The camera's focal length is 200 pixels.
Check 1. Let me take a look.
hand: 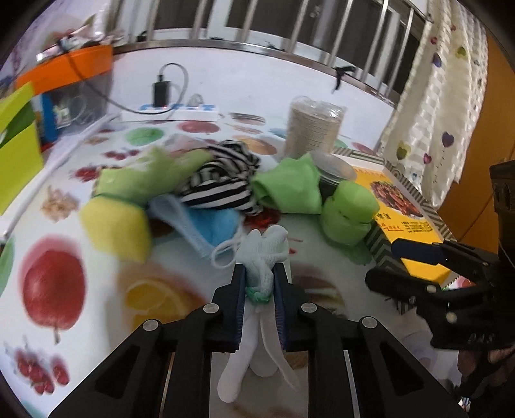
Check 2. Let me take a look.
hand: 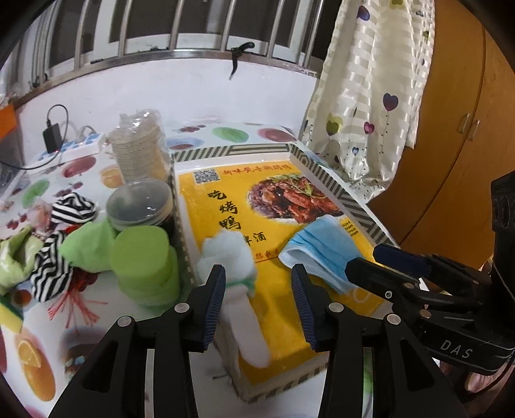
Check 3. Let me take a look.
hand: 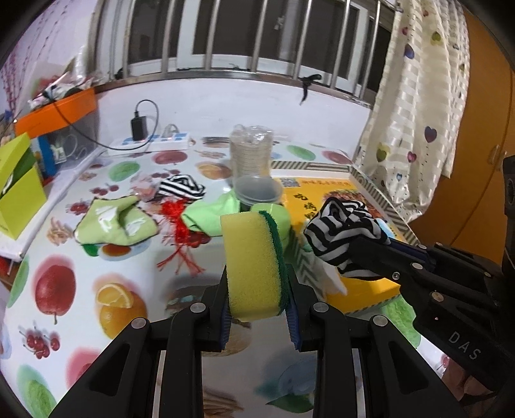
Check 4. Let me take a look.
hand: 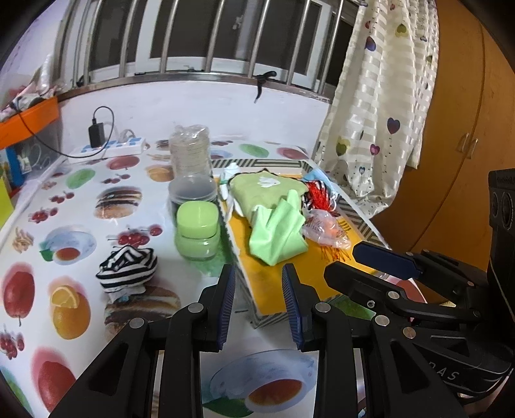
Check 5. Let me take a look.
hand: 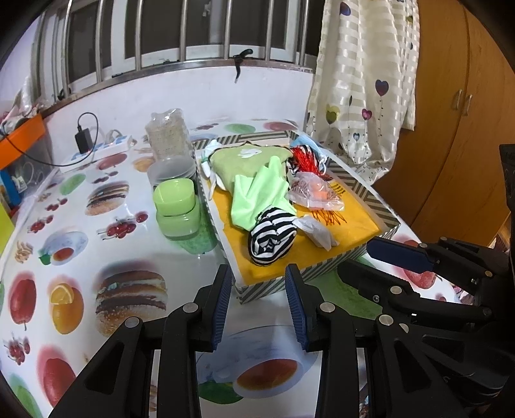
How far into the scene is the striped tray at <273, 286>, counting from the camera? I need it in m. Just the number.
0.173

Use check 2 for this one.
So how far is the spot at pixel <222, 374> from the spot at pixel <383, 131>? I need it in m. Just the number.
0.762

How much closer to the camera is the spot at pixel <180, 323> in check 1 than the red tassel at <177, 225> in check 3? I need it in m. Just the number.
0.190

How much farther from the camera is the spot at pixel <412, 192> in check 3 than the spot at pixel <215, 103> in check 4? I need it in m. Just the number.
0.109

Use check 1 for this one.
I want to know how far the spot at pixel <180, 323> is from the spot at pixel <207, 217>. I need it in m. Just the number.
0.104

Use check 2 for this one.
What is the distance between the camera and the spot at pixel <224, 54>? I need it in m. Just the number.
0.396

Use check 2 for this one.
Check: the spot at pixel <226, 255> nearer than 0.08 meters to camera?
No

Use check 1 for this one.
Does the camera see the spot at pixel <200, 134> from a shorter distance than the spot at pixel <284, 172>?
No

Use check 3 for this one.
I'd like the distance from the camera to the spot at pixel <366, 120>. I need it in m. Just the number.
0.628

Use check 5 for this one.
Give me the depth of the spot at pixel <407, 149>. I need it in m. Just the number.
0.703

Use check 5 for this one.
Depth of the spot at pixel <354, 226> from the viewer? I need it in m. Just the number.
0.255

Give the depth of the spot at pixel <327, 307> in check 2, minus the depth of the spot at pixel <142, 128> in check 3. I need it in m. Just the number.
-0.362

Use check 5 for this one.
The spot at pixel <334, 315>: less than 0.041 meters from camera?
No

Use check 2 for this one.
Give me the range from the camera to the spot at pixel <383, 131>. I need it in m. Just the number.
0.540

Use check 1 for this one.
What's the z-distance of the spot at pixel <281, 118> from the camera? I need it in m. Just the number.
0.550

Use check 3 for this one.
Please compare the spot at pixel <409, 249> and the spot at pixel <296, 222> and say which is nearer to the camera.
spot at pixel <409, 249>

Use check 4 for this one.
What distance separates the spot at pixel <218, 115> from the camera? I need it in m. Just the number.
0.569

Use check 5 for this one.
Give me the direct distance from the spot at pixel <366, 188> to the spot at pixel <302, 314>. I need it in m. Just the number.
0.258

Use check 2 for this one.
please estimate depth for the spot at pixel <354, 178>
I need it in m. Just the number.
0.691

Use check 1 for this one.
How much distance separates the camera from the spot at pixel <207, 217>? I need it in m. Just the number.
0.164

